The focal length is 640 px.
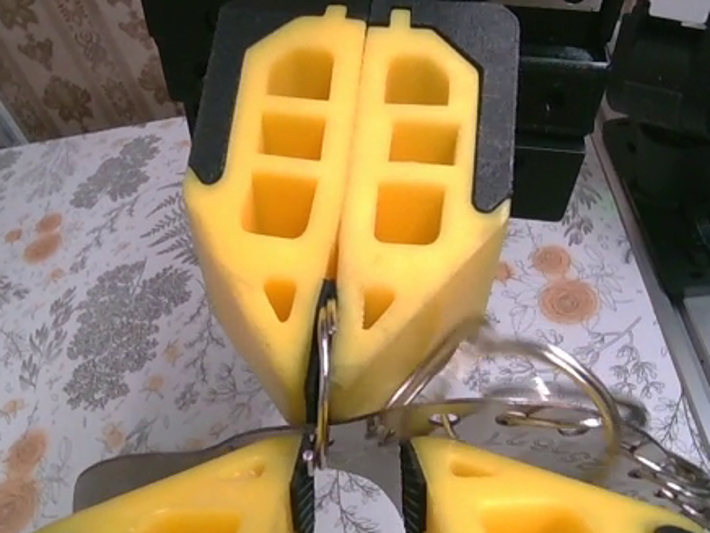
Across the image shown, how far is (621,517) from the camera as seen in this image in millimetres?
68

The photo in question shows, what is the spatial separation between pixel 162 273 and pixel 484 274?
0.497 metres

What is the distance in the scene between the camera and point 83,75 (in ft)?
2.602

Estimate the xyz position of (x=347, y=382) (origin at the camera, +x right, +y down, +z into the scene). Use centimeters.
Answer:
(-0.1, 1.6, 8.8)

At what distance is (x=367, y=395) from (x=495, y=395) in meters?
0.026

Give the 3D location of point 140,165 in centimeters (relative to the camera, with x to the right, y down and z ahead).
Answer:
(-23.8, -11.2, 69.8)

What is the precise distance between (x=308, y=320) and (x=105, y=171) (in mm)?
682

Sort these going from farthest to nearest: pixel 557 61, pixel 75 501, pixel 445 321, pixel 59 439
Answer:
pixel 59 439
pixel 75 501
pixel 557 61
pixel 445 321

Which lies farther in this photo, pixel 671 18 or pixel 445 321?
pixel 671 18

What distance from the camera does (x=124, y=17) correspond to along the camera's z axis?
2.396 ft

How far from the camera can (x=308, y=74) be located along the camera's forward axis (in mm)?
110

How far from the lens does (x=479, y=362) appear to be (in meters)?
0.109

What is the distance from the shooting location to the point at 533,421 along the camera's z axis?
10.9 cm

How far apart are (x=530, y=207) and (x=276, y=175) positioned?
0.082 metres

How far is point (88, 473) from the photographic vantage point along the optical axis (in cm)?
41.8

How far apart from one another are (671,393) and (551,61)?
0.996 ft

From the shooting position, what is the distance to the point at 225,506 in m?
0.072

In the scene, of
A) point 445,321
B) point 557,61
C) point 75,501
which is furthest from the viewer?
point 75,501

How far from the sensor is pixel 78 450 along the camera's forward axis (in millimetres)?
444

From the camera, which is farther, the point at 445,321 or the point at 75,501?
the point at 75,501

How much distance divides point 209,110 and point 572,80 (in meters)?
0.079

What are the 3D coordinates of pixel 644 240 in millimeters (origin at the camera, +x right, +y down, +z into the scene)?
(208, -19, 456)
